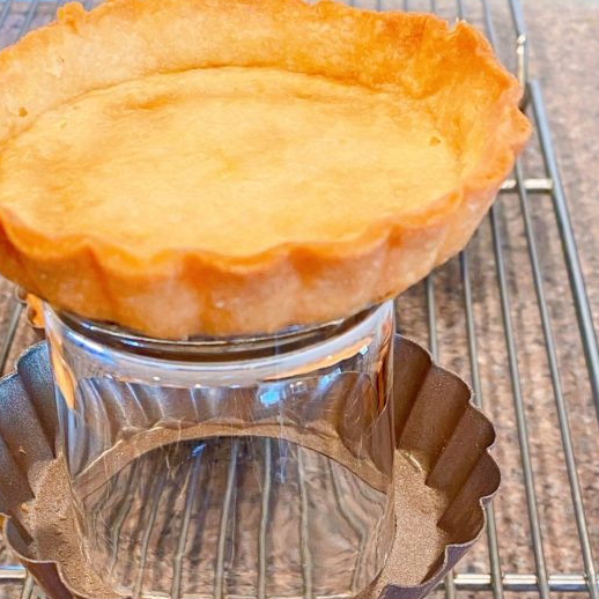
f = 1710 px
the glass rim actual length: 6.0 cm
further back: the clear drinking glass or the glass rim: the clear drinking glass
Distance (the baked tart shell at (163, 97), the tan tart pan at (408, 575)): 10.8 cm
